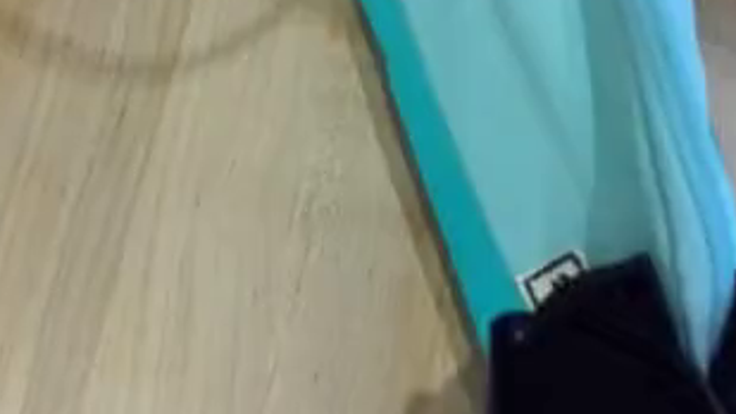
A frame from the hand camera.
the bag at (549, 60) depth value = 8 in
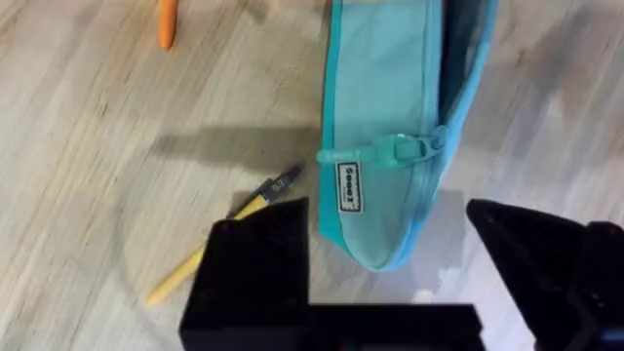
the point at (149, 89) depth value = 10 in
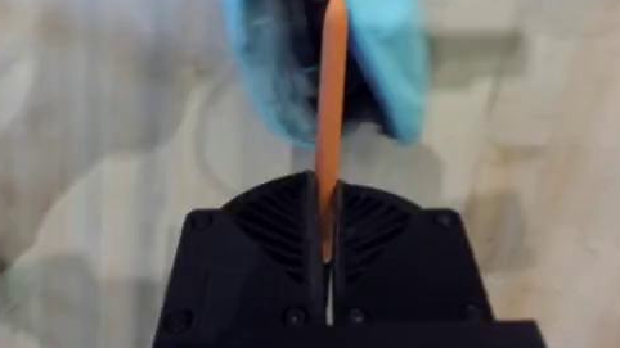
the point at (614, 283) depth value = 14 in
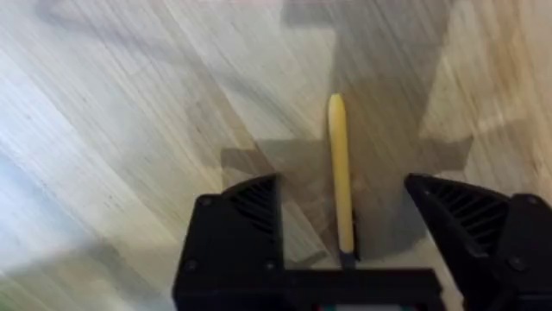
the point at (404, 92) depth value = 7 in
